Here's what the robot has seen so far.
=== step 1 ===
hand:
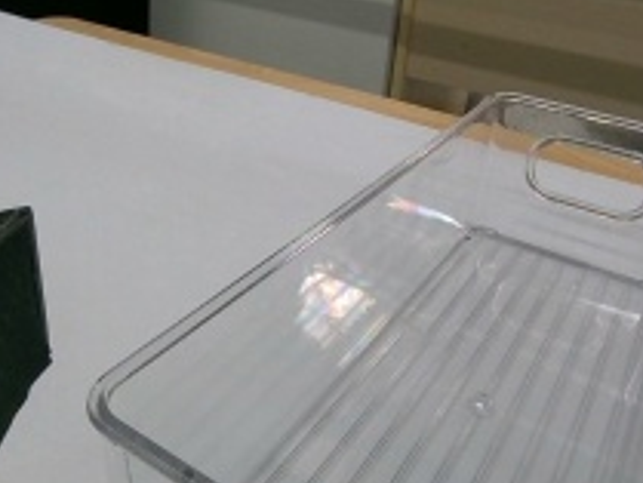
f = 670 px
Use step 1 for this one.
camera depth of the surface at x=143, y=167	37.7 centimeters
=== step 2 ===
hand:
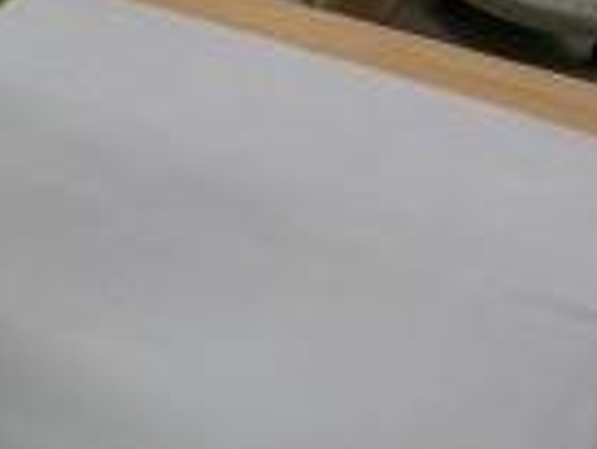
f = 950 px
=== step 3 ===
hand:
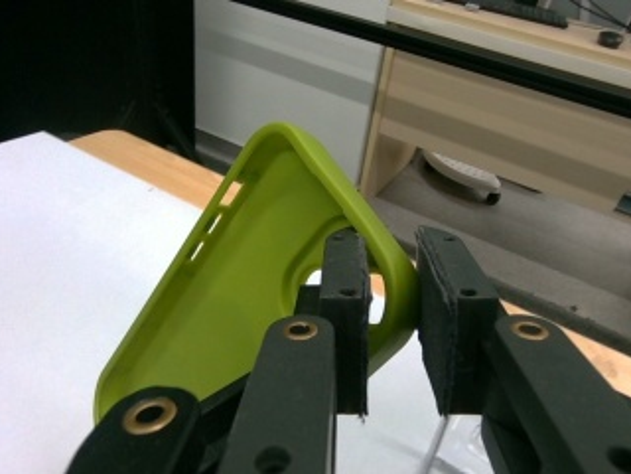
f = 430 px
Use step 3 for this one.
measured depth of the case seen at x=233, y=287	14.3 centimeters
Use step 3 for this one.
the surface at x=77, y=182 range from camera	49.8 centimeters
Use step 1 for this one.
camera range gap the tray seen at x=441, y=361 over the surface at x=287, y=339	5.6 centimeters
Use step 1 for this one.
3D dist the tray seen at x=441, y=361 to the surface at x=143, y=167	21.0 centimeters
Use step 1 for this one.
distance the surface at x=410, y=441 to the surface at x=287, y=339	5.6 centimeters
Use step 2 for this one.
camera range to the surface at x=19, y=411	26.5 centimeters
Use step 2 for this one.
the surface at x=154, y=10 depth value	49.5 centimeters
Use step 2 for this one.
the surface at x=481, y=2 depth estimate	196.6 centimeters
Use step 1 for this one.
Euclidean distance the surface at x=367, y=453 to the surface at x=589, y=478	6.8 centimeters
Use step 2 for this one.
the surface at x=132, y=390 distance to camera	27.9 centimeters
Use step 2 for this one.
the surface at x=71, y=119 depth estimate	39.7 centimeters
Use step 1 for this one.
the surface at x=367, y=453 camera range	21.3 centimeters
